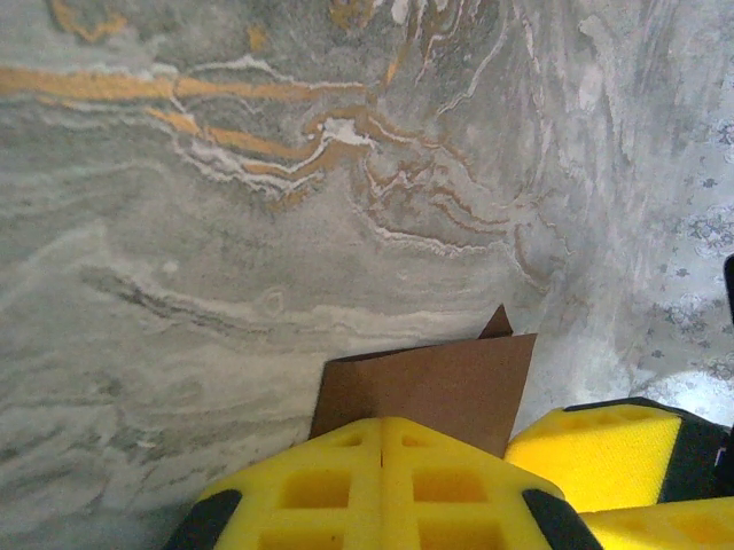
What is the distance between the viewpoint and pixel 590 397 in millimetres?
320

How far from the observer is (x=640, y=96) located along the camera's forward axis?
8.14 inches

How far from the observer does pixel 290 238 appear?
65 millimetres

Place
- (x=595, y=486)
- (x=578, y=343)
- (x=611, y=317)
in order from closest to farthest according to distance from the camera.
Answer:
(x=595, y=486)
(x=578, y=343)
(x=611, y=317)

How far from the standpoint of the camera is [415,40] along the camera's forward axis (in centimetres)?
7.5

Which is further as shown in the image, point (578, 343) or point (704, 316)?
point (704, 316)

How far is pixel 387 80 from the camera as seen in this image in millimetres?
72

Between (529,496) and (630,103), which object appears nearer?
(529,496)

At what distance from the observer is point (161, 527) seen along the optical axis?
6.0 centimetres

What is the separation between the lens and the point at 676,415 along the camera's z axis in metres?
0.155

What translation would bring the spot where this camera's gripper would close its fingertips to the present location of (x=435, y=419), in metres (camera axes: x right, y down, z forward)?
(0.015, 0.002, 0.023)

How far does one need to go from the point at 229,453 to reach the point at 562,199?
136 mm

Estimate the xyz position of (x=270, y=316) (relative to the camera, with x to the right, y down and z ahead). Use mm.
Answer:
(-15, 6, 66)

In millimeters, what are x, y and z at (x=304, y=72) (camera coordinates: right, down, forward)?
(-9, -27, 59)

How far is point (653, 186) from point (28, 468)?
1.130 ft

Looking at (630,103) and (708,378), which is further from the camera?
(708,378)

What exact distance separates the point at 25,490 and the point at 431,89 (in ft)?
0.266

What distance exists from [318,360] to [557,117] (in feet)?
0.345

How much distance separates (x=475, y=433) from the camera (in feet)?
0.457

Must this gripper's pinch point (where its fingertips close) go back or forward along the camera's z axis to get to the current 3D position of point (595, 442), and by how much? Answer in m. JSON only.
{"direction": "forward", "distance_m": 0.059}

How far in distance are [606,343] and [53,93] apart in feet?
1.116

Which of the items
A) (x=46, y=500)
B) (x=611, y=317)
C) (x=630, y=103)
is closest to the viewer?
(x=46, y=500)

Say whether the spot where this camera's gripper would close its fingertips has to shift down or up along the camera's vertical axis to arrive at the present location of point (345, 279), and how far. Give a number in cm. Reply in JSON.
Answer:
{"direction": "up", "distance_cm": 3.4}

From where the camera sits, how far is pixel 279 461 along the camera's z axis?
7.2 centimetres

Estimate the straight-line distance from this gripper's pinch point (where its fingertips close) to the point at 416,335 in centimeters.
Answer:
2.5

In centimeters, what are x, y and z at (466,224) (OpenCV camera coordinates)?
(2.2, -1.2, 10.5)

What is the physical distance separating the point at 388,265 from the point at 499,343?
0.226 feet
